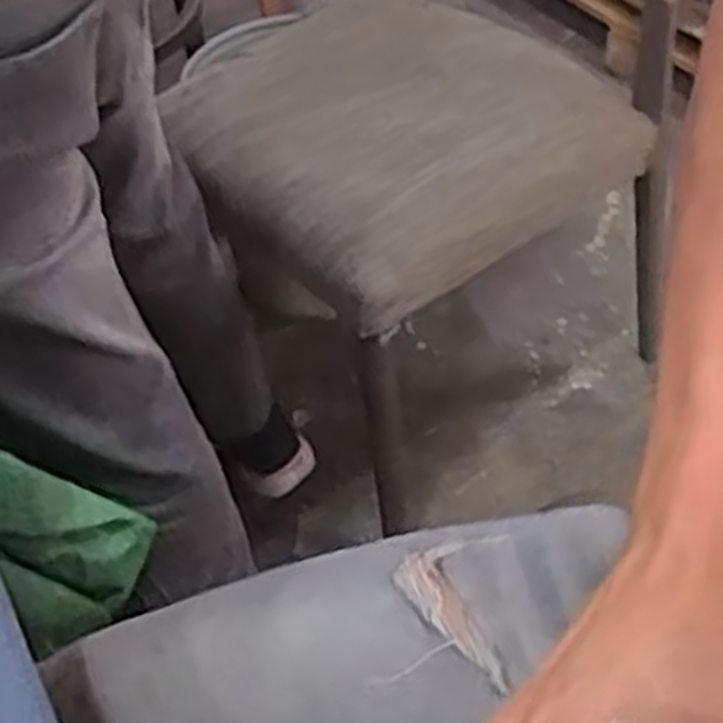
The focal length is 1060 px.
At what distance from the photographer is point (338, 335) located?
1.496m

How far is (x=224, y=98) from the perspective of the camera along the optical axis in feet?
3.946

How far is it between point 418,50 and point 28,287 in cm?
66.1

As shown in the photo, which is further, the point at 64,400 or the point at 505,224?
the point at 505,224

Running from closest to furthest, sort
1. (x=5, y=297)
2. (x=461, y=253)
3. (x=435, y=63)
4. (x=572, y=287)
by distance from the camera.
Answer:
(x=5, y=297), (x=461, y=253), (x=435, y=63), (x=572, y=287)

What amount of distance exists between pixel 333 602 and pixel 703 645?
0.833 feet

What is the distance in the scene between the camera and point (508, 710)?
300 millimetres

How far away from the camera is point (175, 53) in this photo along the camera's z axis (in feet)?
5.955

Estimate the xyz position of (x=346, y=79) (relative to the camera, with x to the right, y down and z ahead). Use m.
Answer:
(-0.017, -0.326, 1.206)

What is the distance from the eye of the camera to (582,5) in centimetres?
196.1

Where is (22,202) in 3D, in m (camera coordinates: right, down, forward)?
(-0.200, -0.095, 0.646)

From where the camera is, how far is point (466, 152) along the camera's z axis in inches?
42.38

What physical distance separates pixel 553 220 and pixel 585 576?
657mm

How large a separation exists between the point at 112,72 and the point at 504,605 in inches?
17.45

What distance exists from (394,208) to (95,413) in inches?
14.58

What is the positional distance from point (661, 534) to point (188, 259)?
75.3 cm

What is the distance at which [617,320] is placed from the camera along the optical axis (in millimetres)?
1501

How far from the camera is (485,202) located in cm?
102.6

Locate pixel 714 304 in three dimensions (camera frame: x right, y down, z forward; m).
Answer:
(0.111, -0.018, 0.325)

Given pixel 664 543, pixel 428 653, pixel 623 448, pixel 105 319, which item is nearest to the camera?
pixel 664 543

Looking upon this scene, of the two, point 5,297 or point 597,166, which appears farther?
point 597,166

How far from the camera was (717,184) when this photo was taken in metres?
0.354

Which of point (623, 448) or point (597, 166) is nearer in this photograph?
point (597, 166)
